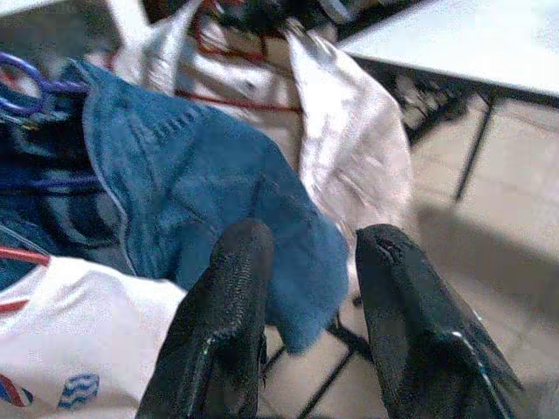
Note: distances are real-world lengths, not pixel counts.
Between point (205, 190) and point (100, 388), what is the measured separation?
159 millimetres

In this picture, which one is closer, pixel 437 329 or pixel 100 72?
pixel 437 329

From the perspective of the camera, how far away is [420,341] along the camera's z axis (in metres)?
0.061

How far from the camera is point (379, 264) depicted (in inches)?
3.20

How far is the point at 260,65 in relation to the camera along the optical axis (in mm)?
373

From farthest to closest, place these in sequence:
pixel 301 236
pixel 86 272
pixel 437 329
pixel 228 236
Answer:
pixel 301 236, pixel 86 272, pixel 228 236, pixel 437 329

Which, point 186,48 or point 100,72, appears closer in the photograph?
point 100,72

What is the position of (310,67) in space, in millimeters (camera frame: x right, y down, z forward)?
(28, -139, 341)

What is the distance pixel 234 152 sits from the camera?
27.6 centimetres

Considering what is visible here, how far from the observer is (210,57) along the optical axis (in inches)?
14.37

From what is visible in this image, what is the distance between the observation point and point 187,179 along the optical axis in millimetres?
268

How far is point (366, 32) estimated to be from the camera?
58.2 cm

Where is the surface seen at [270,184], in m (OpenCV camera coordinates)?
(-0.010, -0.022, 0.299)

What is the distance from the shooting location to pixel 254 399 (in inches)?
2.89

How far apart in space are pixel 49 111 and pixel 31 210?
0.258 feet

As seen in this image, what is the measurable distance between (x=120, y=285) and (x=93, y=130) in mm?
105

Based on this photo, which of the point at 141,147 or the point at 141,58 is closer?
the point at 141,147

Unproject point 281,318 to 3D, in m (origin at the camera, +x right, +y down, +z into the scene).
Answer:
(0.000, 0.114, 0.378)

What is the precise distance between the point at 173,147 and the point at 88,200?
0.088 metres

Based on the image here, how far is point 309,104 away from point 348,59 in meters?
0.063

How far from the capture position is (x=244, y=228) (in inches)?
3.60

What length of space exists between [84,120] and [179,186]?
0.247ft

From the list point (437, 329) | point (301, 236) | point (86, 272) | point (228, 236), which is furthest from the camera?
point (301, 236)
